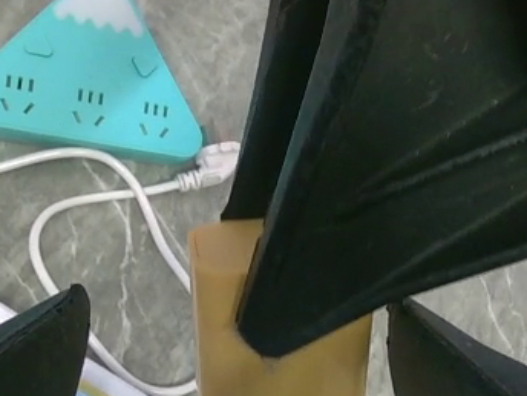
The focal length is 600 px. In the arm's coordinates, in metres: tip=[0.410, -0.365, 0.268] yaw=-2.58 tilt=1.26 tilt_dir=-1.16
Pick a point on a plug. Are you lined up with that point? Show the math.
Plug: pixel (301, 376)
Spot straight below the gripper: (236, 306)
Gap right in the image ≈ 0.013 m
Gap up in the image ≈ -0.017 m
Image right, in the arm's axes = (cos(yaw), sin(yaw)) = (cos(-2.58), sin(-2.58)) = (-0.846, -0.533)
Image up, in the arm's axes = (-sin(yaw), cos(yaw)) = (0.533, -0.846)
Move = gap right × image right + gap up × image up = 0.013 × (-0.846, -0.533) + (-0.017) × (0.533, -0.846) = (-0.020, 0.007) m
Goal = tip + move = (0.410, -0.365) + (-0.020, 0.007) = (0.390, -0.358) m
Distance to move = √((-0.020)² + 0.007²) = 0.021 m
Lined up (within 0.02 m)? 0.021 ≥ 0.02, so no
